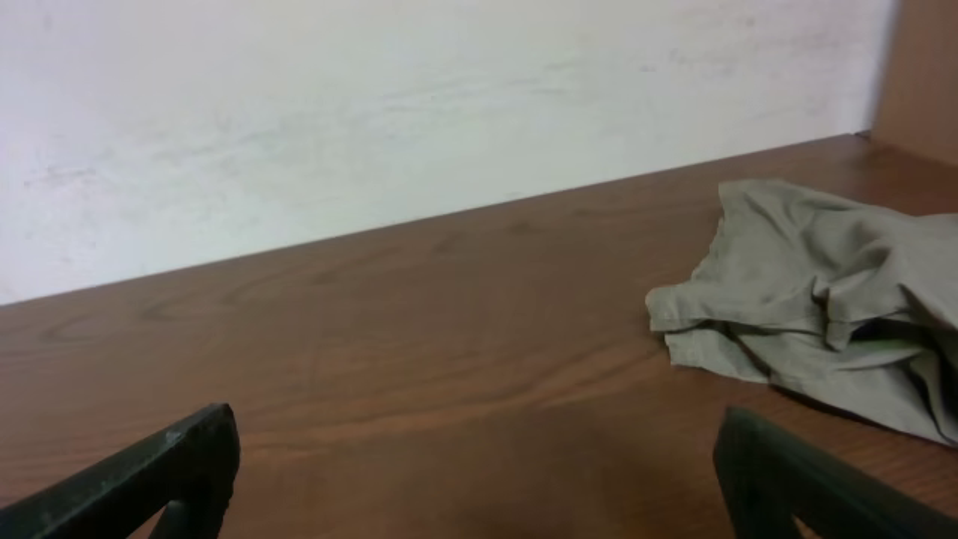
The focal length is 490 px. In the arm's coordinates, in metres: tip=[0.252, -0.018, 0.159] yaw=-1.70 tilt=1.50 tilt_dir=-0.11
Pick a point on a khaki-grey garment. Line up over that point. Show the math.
Khaki-grey garment: pixel (816, 300)
Where the gripper would land: below the image
Gap right in the image: about 0.171 m
Gap up in the image: about 0.162 m
Image right, in the arm's axes = (cos(yaw), sin(yaw)) = (cos(-1.70), sin(-1.70)) = (-0.129, -0.992)
Image up, in the arm's axes = (-sin(yaw), cos(yaw)) = (0.992, -0.129)
Move = gap right * image right + gap up * image up = 0.171 * (-0.129, -0.992) + 0.162 * (0.992, -0.129) = (0.139, -0.191) m
Goal = tip + move = (0.252, -0.018) + (0.139, -0.191) = (0.391, -0.209) m
Length of the move = sqrt(0.139^2 + (-0.191)^2) = 0.236 m
Lined up already (within 0.02 m)? 0.236 >= 0.02, so no
